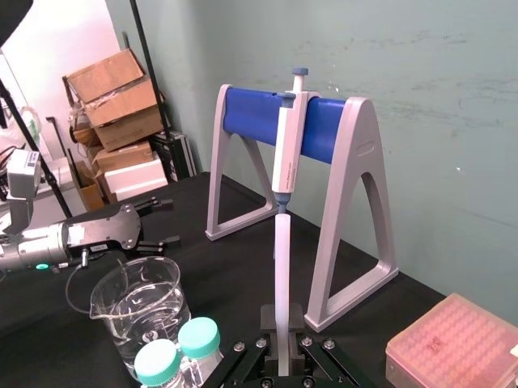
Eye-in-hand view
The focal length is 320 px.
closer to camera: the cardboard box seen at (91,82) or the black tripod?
The black tripod
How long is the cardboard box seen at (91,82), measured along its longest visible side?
About 34 centimeters
